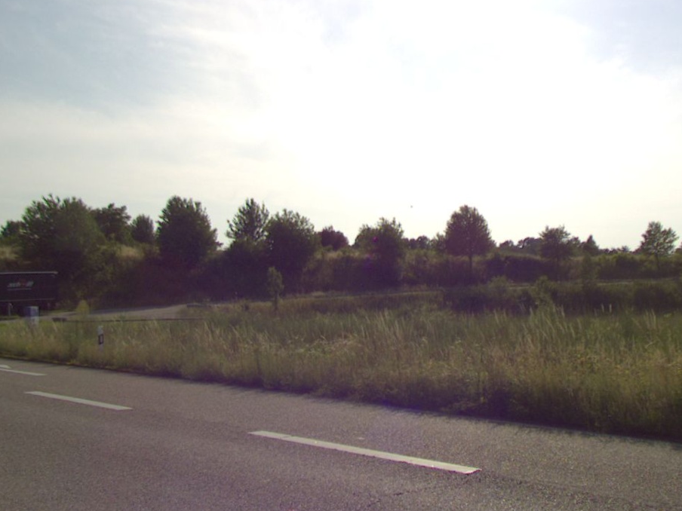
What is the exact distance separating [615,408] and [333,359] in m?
5.81

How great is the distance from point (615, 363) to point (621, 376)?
6.46ft

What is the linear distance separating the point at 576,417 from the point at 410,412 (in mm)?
2386

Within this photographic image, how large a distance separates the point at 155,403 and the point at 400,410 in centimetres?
381

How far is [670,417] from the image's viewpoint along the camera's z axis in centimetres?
856

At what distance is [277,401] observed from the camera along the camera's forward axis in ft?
39.8

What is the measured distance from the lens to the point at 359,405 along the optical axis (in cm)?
1150

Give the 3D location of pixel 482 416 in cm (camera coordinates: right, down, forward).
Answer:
(194, 215, 1021)

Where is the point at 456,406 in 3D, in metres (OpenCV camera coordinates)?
(1.68, 2.12, 10.73)

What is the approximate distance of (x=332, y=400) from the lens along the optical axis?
479 inches

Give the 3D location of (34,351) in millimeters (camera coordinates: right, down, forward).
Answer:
(-9079, 2777, 22271)

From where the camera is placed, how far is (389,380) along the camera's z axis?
1183cm

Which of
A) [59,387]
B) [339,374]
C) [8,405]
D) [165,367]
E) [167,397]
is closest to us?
[8,405]

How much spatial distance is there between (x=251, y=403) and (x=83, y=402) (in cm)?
257

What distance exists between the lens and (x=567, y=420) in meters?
9.36

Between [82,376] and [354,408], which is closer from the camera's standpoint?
[354,408]

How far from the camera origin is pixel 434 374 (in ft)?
36.8

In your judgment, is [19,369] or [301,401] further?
[19,369]

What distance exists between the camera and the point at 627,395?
29.7 ft

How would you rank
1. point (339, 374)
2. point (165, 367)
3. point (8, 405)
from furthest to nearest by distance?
point (165, 367) → point (339, 374) → point (8, 405)

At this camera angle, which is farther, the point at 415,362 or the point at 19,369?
the point at 19,369

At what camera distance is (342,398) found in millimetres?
12322

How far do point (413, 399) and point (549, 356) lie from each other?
2.10 meters
